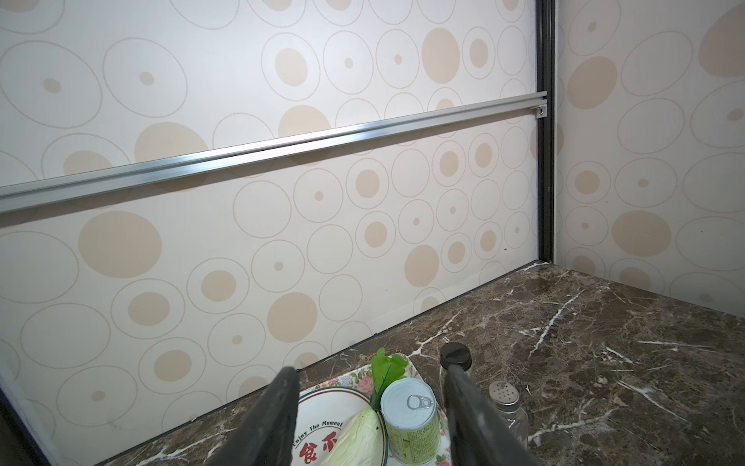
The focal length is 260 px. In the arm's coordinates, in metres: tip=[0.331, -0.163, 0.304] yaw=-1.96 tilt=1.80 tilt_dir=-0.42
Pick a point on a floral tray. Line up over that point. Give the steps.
Floral tray: pixel (358, 379)
Going straight down, the gripper lands: below the picture
Offset right in the picture ≈ -0.063 m
Offset up in the picture ≈ 0.328 m
Picture right, in the arm's axes = (cos(yaw), sin(yaw)) = (cos(-1.96), sin(-1.96)) = (-0.379, -0.925)
Picture up, in the arm's axes = (-sin(yaw), cos(yaw)) = (0.925, -0.379)
Move = offset right × picture right + offset up × picture up = -0.063 × (-0.379, -0.925) + 0.328 × (0.925, -0.379) = (0.327, -0.066) m
Target = tip + move = (0.331, -0.163) + (0.327, -0.066) = (0.658, -0.229) m
Length of the move = √(0.327² + (-0.066)²) = 0.334 m
Lined up before moving (within 0.02 m)? 0.334 ≥ 0.02, so no
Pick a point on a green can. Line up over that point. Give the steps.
Green can: pixel (407, 402)
Going straight down, the gripper lands: below the picture
Offset right in the picture ≈ 0.018 m
Offset up in the picture ≈ 0.214 m
Picture right, in the arm's axes = (cos(yaw), sin(yaw)) = (cos(-1.96), sin(-1.96)) = (-0.379, -0.925)
Picture up, in the arm's axes = (-sin(yaw), cos(yaw)) = (0.925, -0.379)
Move = offset right × picture right + offset up × picture up = 0.018 × (-0.379, -0.925) + 0.214 × (0.925, -0.379) = (0.191, -0.098) m
Target = tip + move = (0.331, -0.163) + (0.191, -0.098) = (0.522, -0.261) m
Length of the move = √(0.191² + (-0.098)²) = 0.215 m
Lined up before moving (within 0.02 m)? 0.215 ≥ 0.02, so no
